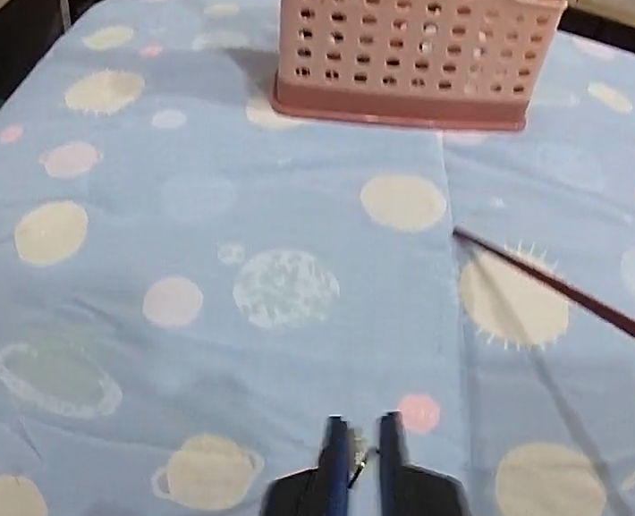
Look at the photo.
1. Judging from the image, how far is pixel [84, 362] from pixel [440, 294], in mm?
The segment joining pixel [84, 362] and pixel [440, 294] has a length of 178 millimeters.
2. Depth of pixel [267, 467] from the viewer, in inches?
Pixel [267, 467] is at a depth of 8.4 inches.
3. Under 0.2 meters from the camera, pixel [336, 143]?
no
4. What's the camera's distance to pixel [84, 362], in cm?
From the lens, pixel [84, 362] is about 23.5 centimeters away.
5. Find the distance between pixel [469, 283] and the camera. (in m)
The distance from the camera to pixel [469, 283] is 0.281 meters.
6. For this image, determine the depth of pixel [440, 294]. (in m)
The camera is separated from pixel [440, 294] by 0.276 meters.
